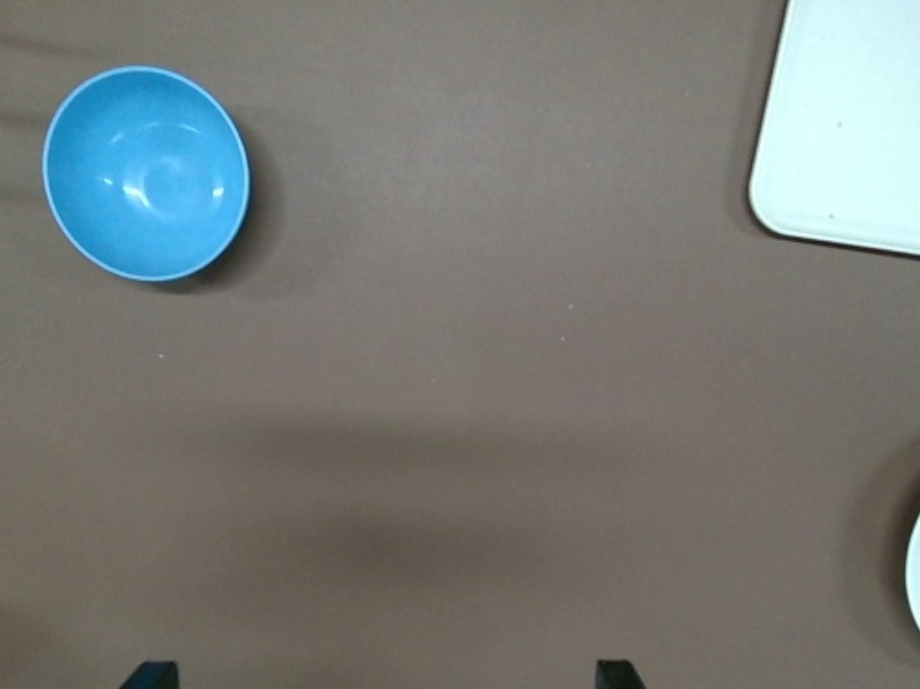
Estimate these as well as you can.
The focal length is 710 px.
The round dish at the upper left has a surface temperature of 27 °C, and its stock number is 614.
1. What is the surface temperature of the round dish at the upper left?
27 °C
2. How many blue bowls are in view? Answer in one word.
One
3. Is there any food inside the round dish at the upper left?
No, the dish is empty.
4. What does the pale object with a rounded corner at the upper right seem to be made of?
It seems to be made of plastic.
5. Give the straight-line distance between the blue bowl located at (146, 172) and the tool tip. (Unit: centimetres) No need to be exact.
45
